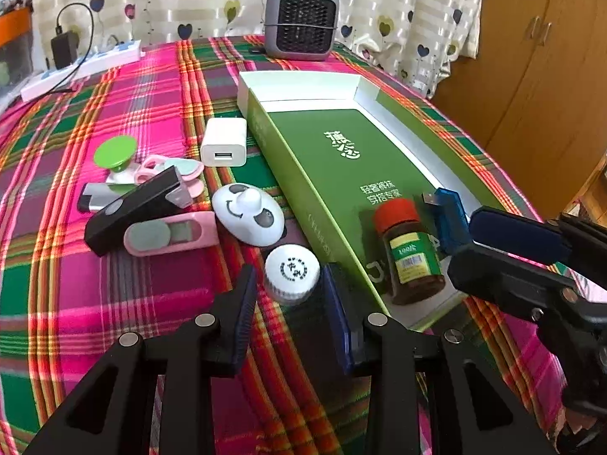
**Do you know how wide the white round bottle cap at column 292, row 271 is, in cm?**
2.5 cm

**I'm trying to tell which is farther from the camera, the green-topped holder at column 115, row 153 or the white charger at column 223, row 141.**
The white charger

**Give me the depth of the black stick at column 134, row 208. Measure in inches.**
4.5 in

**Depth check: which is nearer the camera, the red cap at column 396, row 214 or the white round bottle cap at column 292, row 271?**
The white round bottle cap

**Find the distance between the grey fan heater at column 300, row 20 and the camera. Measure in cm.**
32.0 cm

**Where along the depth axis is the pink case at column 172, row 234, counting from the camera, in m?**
0.117 m

